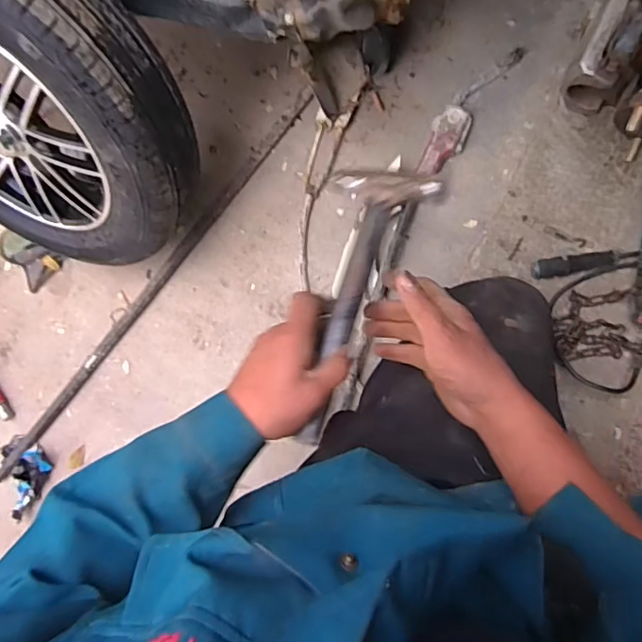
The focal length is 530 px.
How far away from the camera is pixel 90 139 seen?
2.250 ft

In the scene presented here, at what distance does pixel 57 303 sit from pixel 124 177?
0.498m

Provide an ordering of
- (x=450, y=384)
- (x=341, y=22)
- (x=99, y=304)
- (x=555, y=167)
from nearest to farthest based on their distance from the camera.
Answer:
(x=450, y=384) < (x=341, y=22) < (x=555, y=167) < (x=99, y=304)

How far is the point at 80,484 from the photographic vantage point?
17.58 inches

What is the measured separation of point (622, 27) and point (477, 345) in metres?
0.308

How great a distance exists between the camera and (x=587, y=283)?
80.5 centimetres

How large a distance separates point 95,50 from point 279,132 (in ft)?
1.201

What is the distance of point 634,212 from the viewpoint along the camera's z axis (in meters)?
0.770

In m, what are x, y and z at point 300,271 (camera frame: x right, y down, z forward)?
(-0.034, -0.084, 0.904)

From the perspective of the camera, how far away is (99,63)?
0.611 m

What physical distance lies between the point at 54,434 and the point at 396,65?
0.944m

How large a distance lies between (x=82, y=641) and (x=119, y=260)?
28.74 inches

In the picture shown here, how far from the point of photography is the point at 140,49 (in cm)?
64.9

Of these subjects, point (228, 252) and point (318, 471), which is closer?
point (318, 471)

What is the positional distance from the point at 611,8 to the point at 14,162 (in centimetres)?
81.1

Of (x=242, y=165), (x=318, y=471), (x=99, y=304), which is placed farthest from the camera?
(x=99, y=304)

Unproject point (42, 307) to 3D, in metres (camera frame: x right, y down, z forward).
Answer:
(-0.581, -0.029, 1.114)

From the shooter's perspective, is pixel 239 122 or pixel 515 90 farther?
pixel 239 122

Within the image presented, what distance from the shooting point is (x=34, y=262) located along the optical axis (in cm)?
108.3

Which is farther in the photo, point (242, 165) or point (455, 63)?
point (242, 165)

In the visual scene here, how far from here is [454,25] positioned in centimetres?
83.8

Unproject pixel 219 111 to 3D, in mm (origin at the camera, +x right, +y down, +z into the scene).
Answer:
(-185, -380, 972)

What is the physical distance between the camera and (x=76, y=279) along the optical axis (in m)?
1.074
